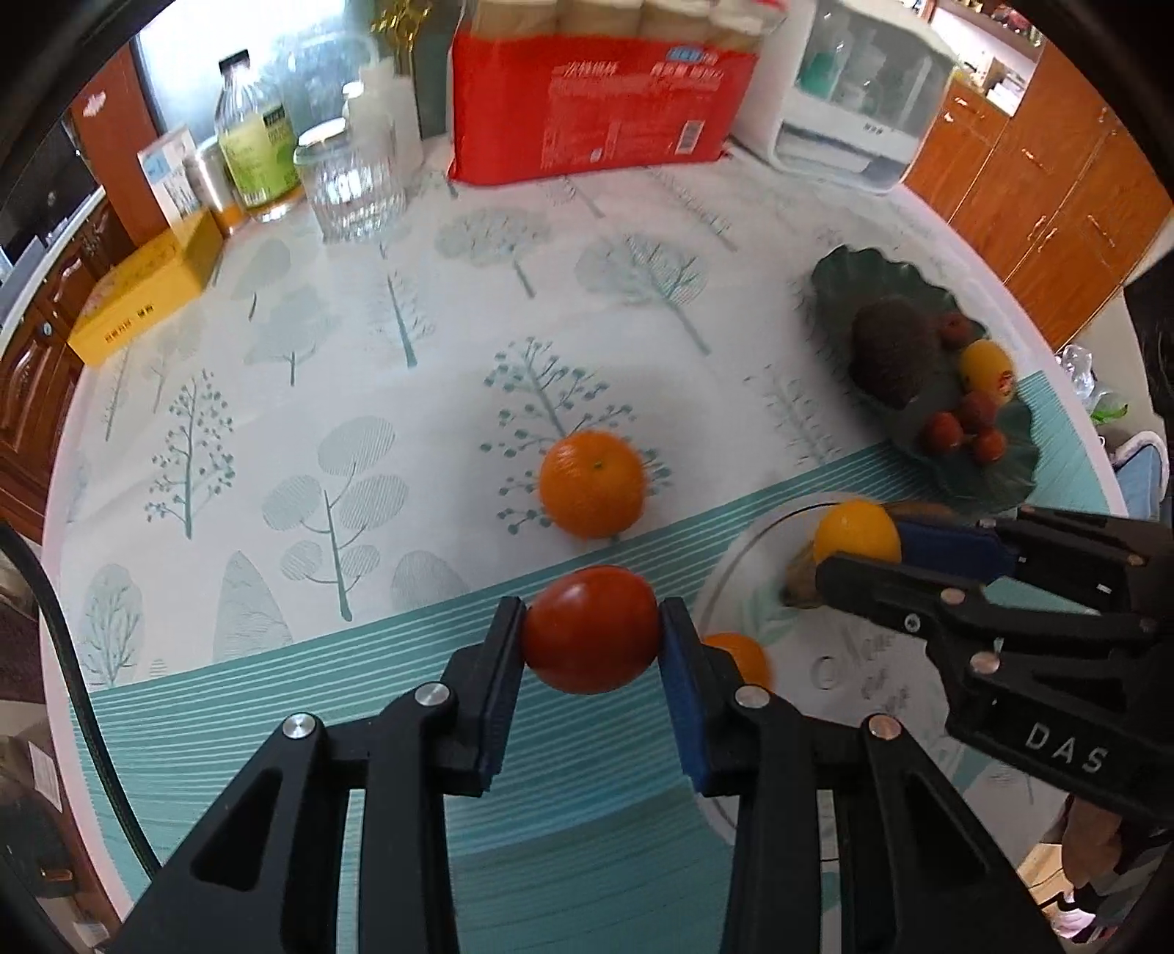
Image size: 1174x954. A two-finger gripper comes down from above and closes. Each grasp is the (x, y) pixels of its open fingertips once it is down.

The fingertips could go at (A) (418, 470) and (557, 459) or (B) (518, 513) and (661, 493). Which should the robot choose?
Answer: B

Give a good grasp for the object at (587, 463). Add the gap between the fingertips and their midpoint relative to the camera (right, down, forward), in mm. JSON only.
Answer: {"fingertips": [[517, 482], [664, 513]], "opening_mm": 68, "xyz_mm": [3, 0, 201]}

